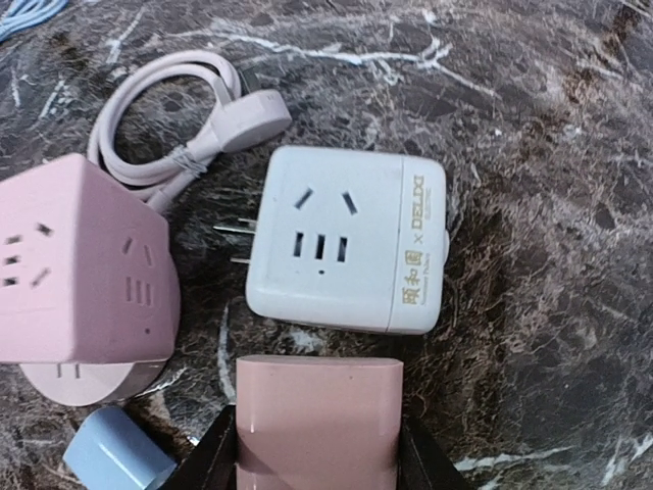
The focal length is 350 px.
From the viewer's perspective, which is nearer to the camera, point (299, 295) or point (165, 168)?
point (299, 295)

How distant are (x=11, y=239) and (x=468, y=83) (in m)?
0.23

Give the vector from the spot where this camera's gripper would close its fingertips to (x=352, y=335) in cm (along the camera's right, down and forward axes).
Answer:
(1.5, -1.3, 5.4)

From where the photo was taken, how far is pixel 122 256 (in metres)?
0.10

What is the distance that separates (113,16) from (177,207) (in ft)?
0.73

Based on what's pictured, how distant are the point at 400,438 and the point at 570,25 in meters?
0.31

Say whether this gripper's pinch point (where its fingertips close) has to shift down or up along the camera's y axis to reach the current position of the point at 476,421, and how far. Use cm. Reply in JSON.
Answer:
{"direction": "down", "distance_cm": 2.6}

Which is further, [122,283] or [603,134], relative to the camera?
[603,134]

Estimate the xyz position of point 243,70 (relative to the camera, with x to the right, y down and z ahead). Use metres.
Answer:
(-0.045, -0.107, 0.192)

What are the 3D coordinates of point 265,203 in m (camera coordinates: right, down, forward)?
(-0.016, -0.013, 0.105)

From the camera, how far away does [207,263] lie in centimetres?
16.2

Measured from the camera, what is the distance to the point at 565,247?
0.15m

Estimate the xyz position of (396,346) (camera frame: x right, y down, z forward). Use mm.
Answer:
(34, 43, 145)

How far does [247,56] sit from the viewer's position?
0.641 ft

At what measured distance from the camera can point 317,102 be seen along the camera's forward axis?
18.0 centimetres

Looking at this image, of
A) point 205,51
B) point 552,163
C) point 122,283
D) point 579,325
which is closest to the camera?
point 122,283

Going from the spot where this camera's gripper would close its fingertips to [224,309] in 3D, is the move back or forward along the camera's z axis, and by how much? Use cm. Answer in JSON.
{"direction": "forward", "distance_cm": 6.2}

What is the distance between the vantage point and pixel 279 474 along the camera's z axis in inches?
2.87

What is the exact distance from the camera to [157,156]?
0.594ft

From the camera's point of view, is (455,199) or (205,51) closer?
(455,199)

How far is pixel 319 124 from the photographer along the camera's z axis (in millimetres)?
177

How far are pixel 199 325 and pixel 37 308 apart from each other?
3.48 inches

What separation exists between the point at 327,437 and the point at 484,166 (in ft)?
0.49

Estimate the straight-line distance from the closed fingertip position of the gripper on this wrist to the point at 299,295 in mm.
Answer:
39

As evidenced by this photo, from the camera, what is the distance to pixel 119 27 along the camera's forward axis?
0.734ft

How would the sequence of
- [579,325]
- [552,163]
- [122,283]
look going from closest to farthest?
[122,283]
[579,325]
[552,163]

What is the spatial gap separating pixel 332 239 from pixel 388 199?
2.0 cm
